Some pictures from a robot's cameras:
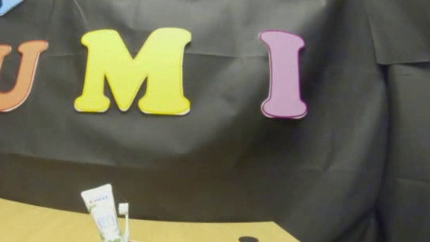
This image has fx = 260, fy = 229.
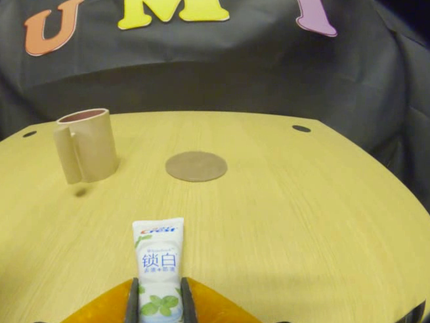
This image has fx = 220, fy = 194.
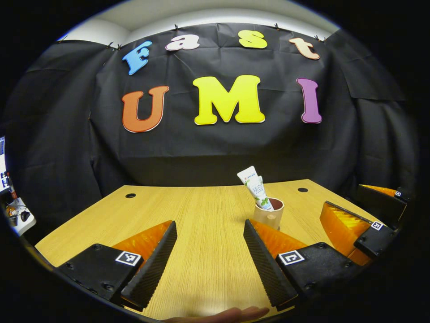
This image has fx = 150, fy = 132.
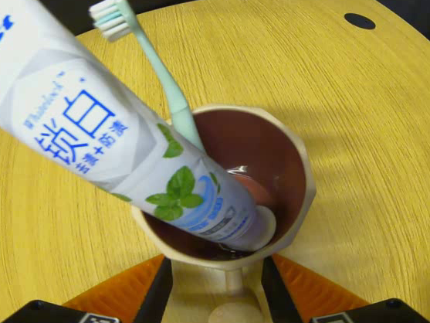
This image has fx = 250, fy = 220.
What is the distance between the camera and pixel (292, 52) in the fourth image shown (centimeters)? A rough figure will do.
26

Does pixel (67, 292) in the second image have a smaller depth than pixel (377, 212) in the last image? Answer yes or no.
Yes

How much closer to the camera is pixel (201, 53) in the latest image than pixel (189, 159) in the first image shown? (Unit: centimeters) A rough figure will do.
43

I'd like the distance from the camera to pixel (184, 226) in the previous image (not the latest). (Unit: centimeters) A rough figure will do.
36

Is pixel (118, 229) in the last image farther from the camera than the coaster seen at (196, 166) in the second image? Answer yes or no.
No

